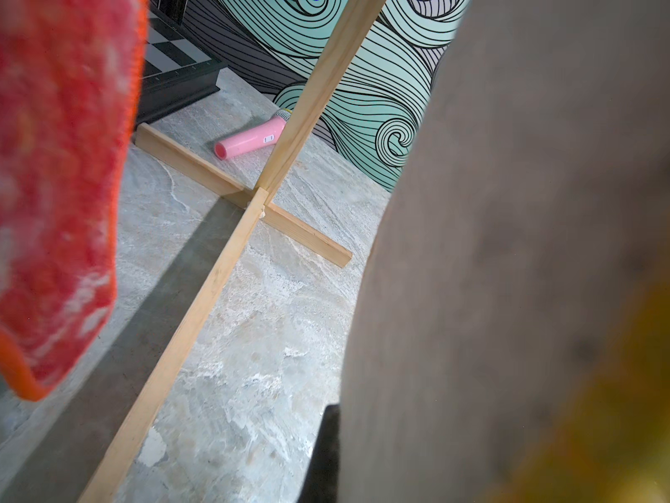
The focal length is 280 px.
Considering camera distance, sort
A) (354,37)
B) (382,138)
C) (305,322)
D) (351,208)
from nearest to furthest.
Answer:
1. (354,37)
2. (305,322)
3. (351,208)
4. (382,138)

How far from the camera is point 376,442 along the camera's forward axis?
60 millimetres

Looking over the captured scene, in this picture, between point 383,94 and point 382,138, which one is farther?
point 382,138

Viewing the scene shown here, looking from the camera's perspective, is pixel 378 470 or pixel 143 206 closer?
pixel 378 470

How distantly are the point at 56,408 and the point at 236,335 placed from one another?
0.371ft

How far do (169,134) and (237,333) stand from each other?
0.824 feet

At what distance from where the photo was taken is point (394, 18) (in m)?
0.531

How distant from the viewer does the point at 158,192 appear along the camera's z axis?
29.3 cm

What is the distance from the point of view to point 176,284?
0.248 metres

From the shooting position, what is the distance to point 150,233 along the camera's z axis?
26.2 cm

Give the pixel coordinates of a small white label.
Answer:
[269,138]

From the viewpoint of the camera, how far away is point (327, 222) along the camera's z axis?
1.415 ft

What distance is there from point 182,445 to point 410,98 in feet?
2.140

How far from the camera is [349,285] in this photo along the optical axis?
37.5cm

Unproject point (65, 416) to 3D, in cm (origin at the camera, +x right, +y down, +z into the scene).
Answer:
(-15.3, 8.8, 16.5)

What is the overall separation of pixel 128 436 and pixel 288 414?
0.117 metres

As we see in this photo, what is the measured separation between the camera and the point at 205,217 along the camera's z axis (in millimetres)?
307

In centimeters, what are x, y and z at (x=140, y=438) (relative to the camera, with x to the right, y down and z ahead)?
(-10.2, 9.2, 15.0)
